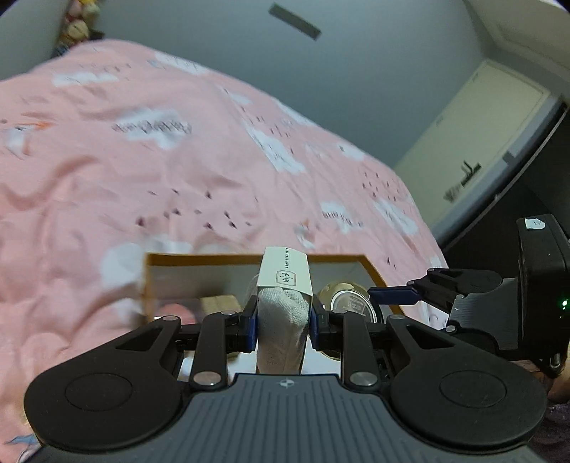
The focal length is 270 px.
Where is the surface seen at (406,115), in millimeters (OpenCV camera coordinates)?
(1132, -1166, 2148)

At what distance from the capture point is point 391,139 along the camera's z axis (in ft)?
7.639

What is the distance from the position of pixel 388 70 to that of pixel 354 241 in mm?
1980

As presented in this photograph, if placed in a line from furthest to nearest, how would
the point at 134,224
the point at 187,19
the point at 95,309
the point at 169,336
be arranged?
the point at 187,19 → the point at 134,224 → the point at 95,309 → the point at 169,336

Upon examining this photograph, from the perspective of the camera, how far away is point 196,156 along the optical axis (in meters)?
0.471

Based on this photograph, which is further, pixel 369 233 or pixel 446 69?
pixel 446 69

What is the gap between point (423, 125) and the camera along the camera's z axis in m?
2.244

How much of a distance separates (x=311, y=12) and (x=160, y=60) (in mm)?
1326

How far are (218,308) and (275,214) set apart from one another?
274mm

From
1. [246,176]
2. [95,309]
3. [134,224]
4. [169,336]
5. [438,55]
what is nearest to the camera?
[169,336]

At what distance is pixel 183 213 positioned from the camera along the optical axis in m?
0.373

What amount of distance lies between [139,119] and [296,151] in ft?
1.670

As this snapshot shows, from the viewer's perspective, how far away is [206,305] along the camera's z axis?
0.272 m

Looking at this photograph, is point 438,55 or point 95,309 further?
point 438,55

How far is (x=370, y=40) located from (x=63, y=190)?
7.417 feet

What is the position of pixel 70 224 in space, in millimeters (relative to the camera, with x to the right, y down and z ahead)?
(-256, -16, 237)

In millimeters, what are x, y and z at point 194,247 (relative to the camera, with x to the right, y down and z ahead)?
(-118, 12, 327)

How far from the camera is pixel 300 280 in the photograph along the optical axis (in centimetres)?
13.2

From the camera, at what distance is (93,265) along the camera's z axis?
233 mm

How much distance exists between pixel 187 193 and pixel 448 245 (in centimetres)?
220.5

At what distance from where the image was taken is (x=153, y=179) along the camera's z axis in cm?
40.5

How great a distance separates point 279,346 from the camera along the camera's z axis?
0.411 feet
